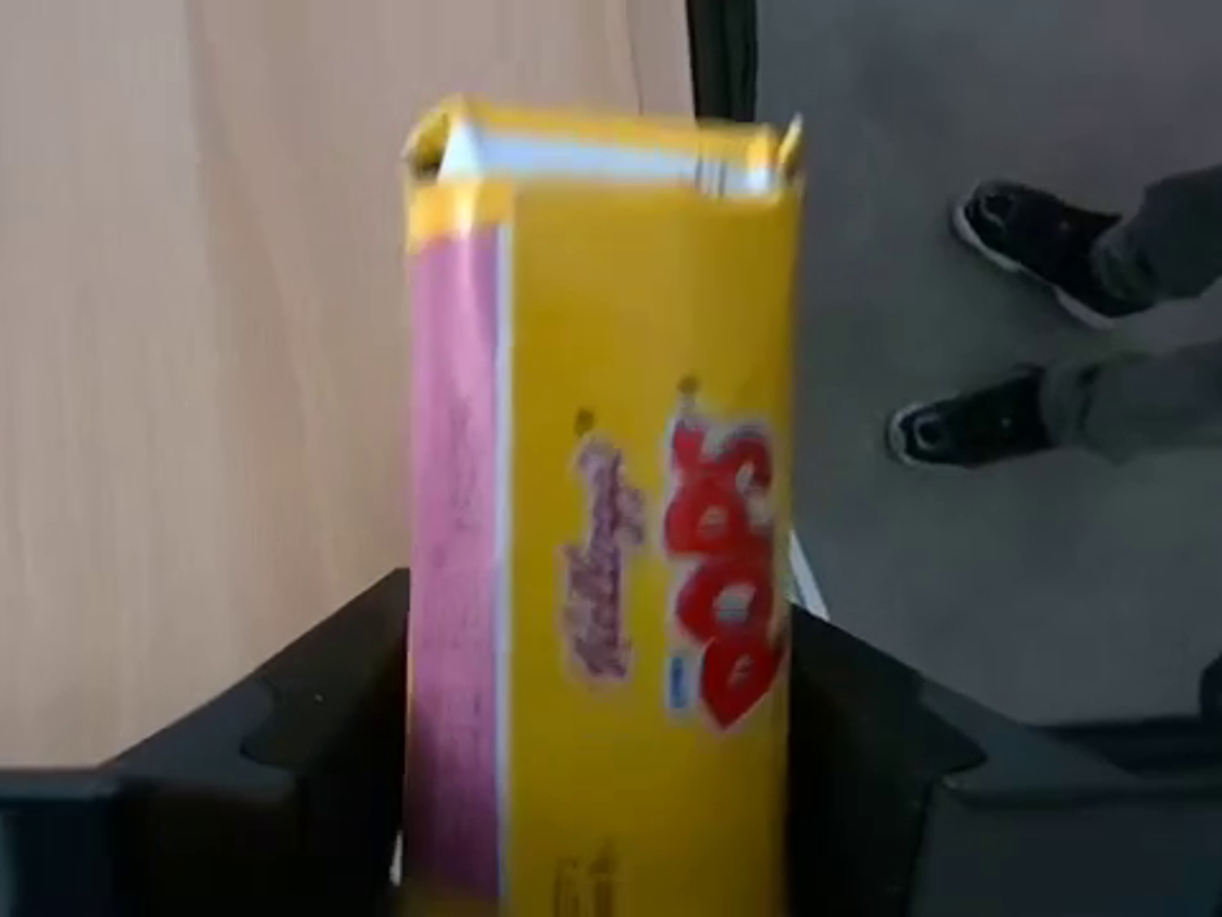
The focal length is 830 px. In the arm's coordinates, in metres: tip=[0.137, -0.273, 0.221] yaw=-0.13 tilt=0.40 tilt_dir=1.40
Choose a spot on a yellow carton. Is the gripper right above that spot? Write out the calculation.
Yellow carton: pixel (602, 227)
Going straight down, the gripper lands at: (572, 609)
Error right in the picture ~ -0.002 m
Error up in the picture ~ 0.037 m
Picture right, in the arm's axes = (cos(yaw), sin(yaw)) = (cos(-0.13), sin(-0.13)) = (0.992, -0.130)
Picture up, in the arm's axes = (-sin(yaw), cos(yaw)) = (0.130, 0.992)
Move = error right * picture right + error up * picture up = -0.002 * (0.992, -0.130) + 0.037 * (0.130, 0.992) = (0.003, 0.037) m
Target = tip + move = (0.137, -0.273) + (0.003, 0.037) = (0.140, -0.236) m
Length of the move = sqrt(0.003**2 + 0.037**2) = 0.037 m
Lined up (within 0.02 m)? 0.037 >= 0.02, so no
